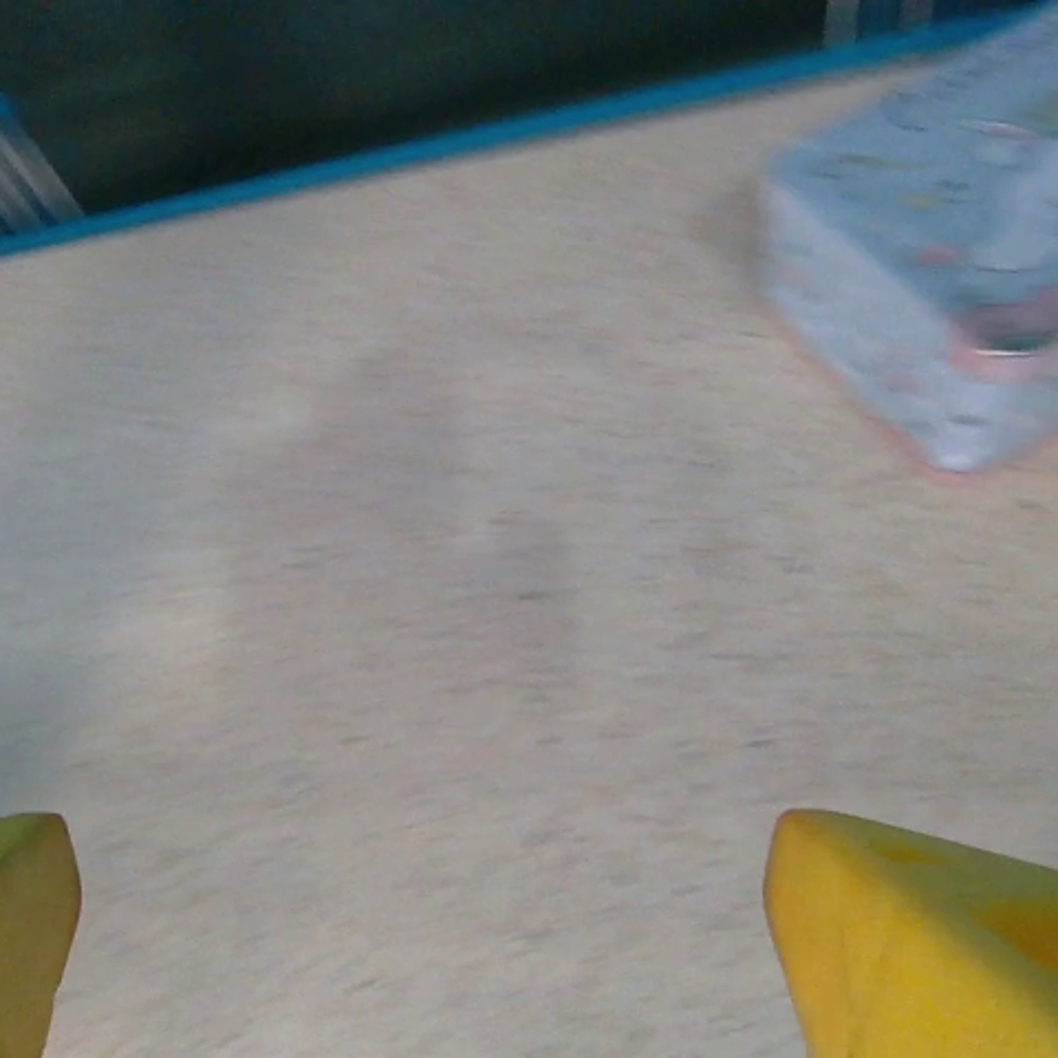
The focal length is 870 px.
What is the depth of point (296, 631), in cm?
38.2
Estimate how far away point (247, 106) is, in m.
0.53
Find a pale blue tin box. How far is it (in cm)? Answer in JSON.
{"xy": [940, 241], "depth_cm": 28.8}
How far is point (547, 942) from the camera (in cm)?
29.1
